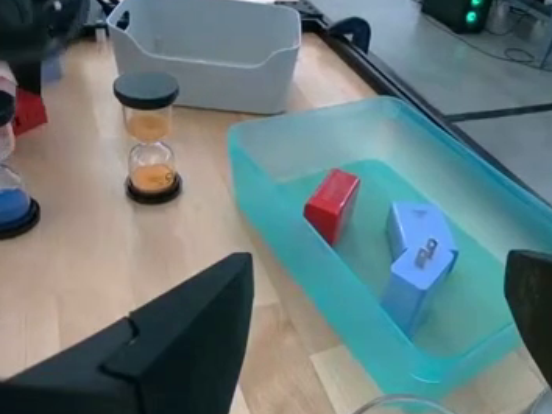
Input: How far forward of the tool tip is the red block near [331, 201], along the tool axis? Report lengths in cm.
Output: 26.1 centimetres
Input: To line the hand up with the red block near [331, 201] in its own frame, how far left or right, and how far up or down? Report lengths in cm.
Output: left by 1.6 centimetres; down by 8.8 centimetres
